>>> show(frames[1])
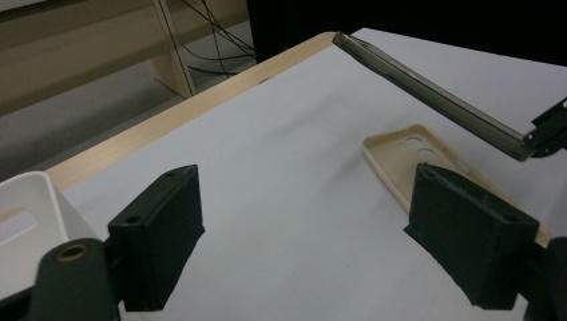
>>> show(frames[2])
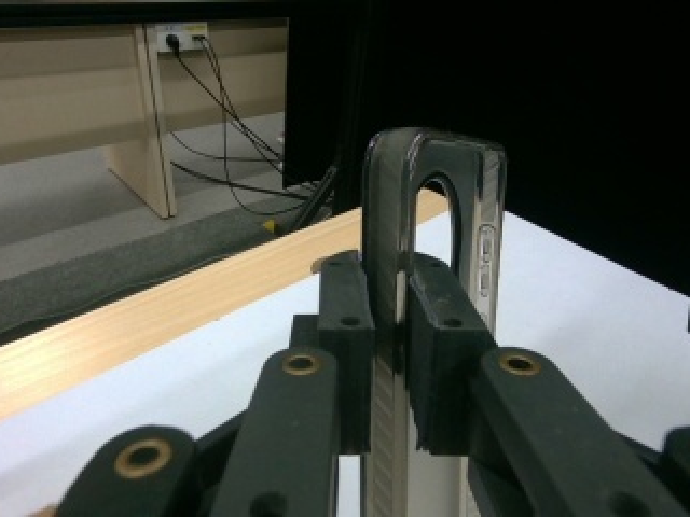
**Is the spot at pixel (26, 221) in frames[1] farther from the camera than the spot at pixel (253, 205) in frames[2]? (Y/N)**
N

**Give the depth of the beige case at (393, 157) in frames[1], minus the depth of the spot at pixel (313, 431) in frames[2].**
10.0 inches

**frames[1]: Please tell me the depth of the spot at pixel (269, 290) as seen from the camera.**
8.7 inches

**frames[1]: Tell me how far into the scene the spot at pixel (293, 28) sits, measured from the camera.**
55.7 inches

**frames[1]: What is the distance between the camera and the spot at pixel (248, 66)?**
79.2 inches

